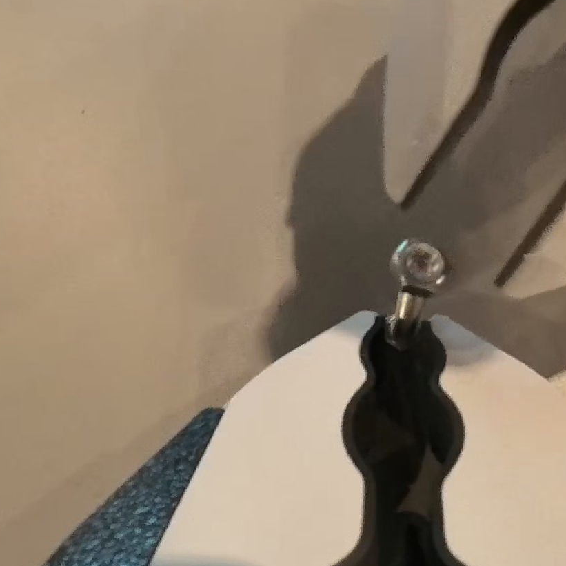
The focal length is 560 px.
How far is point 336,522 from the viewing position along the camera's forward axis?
0.235ft

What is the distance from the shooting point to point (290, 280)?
0.504 feet

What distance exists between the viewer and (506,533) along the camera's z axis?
6.5 cm

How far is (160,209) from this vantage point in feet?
0.54

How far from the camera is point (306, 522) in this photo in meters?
0.07

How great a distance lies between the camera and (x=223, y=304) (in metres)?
0.15

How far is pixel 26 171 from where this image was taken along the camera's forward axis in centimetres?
17.4

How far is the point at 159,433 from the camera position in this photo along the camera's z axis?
0.469 ft
